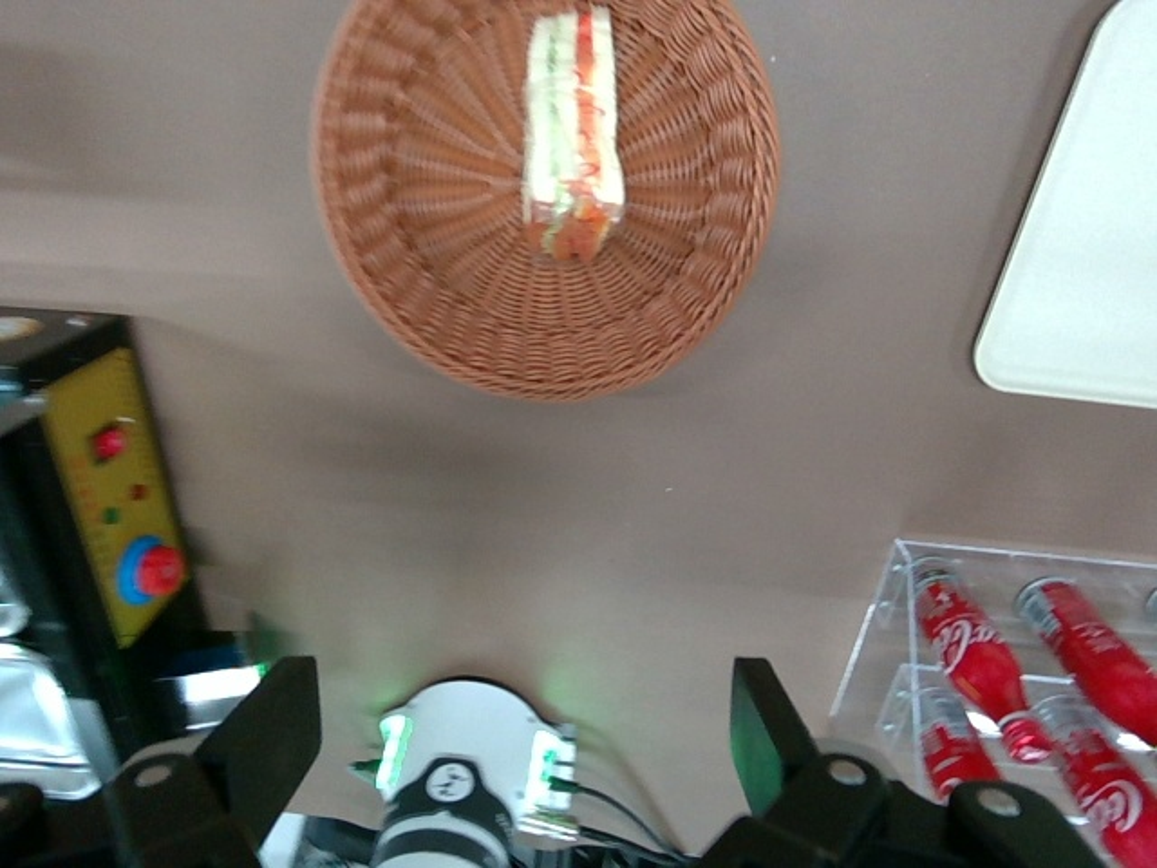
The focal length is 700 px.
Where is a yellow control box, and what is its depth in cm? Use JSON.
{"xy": [114, 490], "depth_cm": 54.5}
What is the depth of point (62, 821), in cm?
10.1
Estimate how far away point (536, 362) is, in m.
0.515
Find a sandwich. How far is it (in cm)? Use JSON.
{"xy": [573, 136], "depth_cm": 38.4}
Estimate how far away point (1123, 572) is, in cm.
61.2
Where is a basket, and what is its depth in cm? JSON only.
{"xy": [418, 272], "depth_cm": 50.6}
